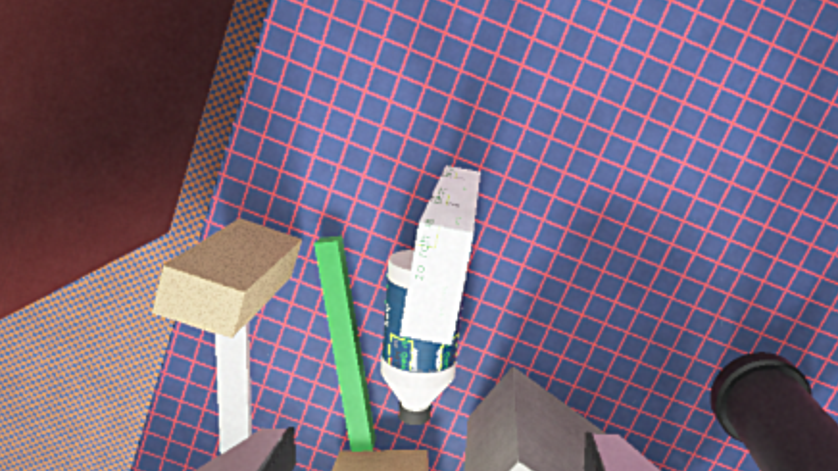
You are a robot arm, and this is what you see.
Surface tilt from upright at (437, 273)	90°
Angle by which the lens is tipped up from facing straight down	16°
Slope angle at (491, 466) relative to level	90°
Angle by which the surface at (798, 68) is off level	0°
